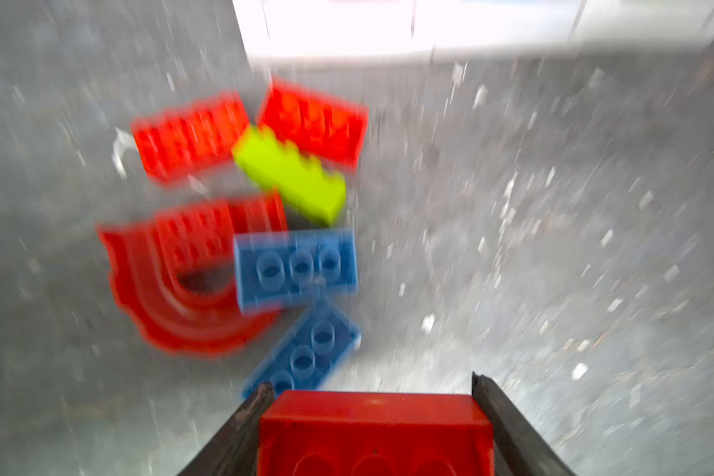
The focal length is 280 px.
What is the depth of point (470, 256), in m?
0.201
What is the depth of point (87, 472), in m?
0.152
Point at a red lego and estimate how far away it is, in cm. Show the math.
Location: (316, 120)
Edges: (261, 109), (363, 140)
Size in pixels = sqrt((363 - 261)^2 + (140 - 109)^2) = 107 px
True size: about 6.5 cm
Distance = focal length * true size / size in pixels = 280 * 6.5 / 107 = 17.0 cm
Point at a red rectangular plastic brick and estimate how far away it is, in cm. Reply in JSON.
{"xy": [184, 141], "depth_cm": 16.8}
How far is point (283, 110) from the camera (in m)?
0.177
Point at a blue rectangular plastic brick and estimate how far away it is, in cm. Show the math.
Location: (324, 335)
Edges: (280, 342), (321, 384)
Size in pixels = sqrt((321 - 280)^2 + (384 - 342)^2) = 59 px
True size: about 3.1 cm
Distance = focal length * true size / size in pixels = 280 * 3.1 / 59 = 14.7 cm
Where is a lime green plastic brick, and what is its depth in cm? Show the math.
Location: (271, 161)
Edges: (238, 141), (342, 207)
Size in pixels = sqrt((342 - 238)^2 + (207 - 141)^2) = 123 px
True size: about 6.8 cm
Distance = focal length * true size / size in pixels = 280 * 6.8 / 123 = 15.5 cm
